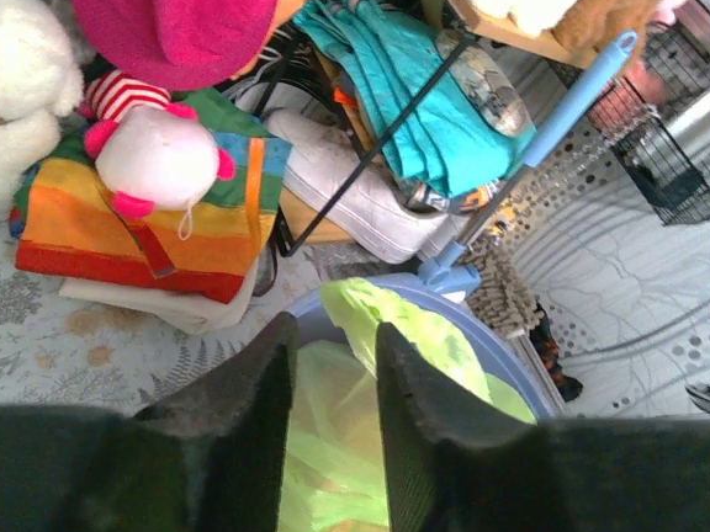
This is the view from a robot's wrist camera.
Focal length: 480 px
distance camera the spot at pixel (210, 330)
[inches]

21.0 inches

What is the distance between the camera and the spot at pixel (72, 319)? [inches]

18.3 inches

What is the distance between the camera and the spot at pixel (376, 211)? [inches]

25.7 inches

